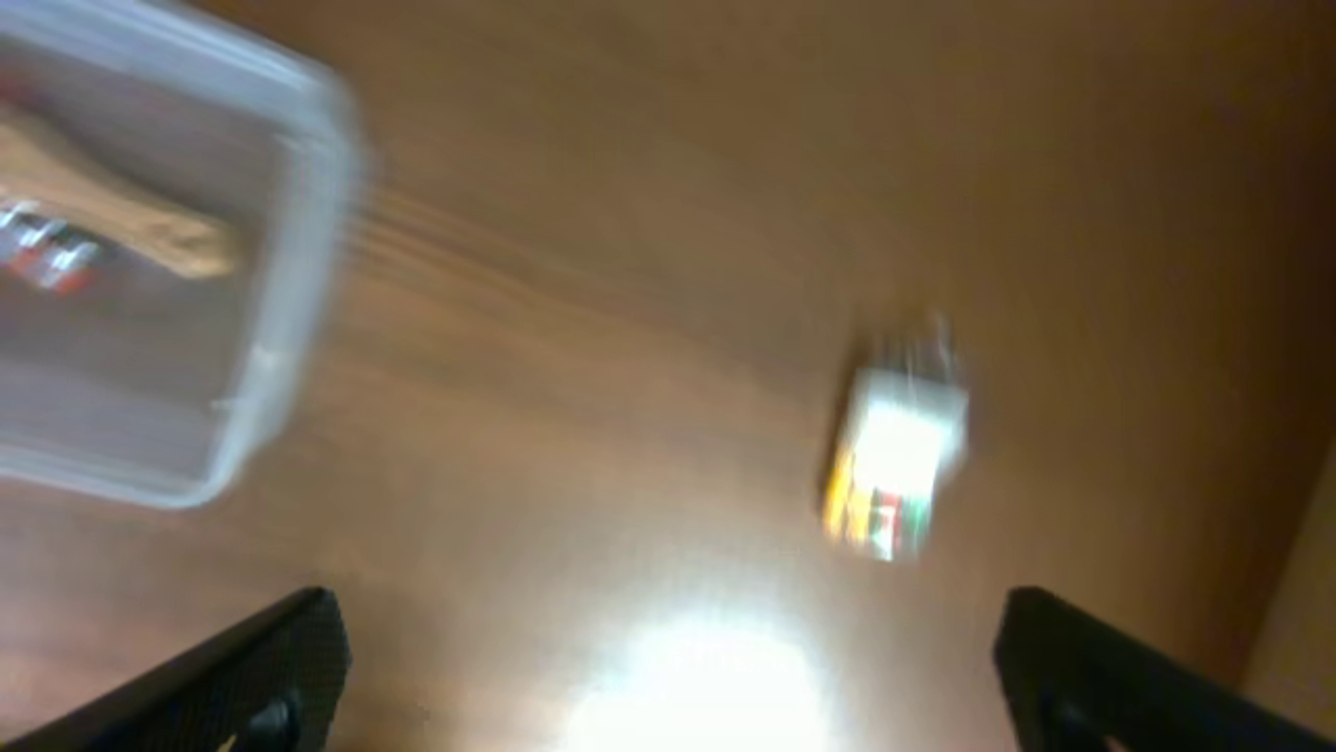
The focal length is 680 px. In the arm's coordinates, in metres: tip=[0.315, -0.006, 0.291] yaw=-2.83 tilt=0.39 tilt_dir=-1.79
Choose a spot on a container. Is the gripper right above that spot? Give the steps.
Container: at (151, 368)
Going straight down, the gripper lands at: (559, 384)
Error right in the image ≈ -0.212 m
Error up in the image ≈ 0.011 m
Image right, in the arm's axes = (cos(yaw), sin(yaw)) = (cos(-2.83), sin(-2.83)) = (-0.952, -0.307)
Image up, in the arm's axes = (-sin(yaw), cos(yaw)) = (0.307, -0.952)
Move = error right × image right + error up × image up = -0.212 × (-0.952, -0.307) + 0.011 × (0.307, -0.952) = (0.205, 0.055) m
New position = tip + move = (0.315, -0.006) + (0.205, 0.055) = (0.520, 0.049) m
Length of the move = √(0.205² + 0.055²) = 0.212 m
Lined up (within 0.02 m)? 0.212 ≥ 0.02, so no
